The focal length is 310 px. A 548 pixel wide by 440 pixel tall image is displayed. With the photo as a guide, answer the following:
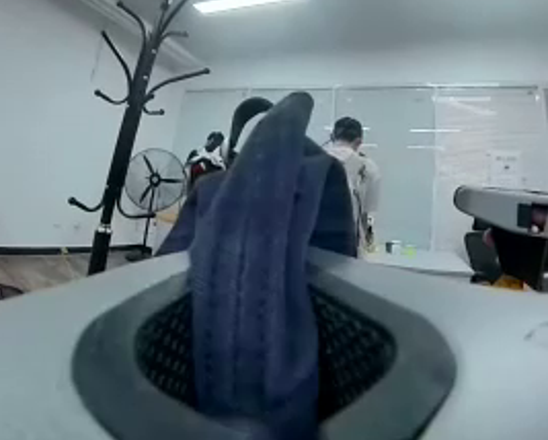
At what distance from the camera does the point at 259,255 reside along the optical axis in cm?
9.6

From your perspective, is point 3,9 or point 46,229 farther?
point 46,229

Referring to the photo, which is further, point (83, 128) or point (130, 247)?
point (130, 247)

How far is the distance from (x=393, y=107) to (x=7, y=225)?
421.9 centimetres

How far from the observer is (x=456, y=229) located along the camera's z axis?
300.1 cm

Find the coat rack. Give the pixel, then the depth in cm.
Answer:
(132,118), 84.2 cm

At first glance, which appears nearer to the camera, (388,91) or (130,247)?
(388,91)

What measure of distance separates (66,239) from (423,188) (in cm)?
390.1

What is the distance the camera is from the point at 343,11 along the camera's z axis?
3303 millimetres

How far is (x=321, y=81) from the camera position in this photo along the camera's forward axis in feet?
11.374

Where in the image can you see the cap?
(263, 272)

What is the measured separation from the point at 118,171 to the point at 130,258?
11.475 ft

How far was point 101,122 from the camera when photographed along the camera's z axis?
3296 mm

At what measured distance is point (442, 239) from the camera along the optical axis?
10.037ft

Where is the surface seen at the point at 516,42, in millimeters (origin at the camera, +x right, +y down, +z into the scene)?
(2794, -1696, 2604)

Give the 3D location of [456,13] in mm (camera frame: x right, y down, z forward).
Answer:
(2289, -2246, 2853)

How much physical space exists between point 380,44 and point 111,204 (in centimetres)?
354.7

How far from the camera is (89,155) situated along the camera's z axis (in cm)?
327.3

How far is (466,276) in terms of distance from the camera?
2.235 m
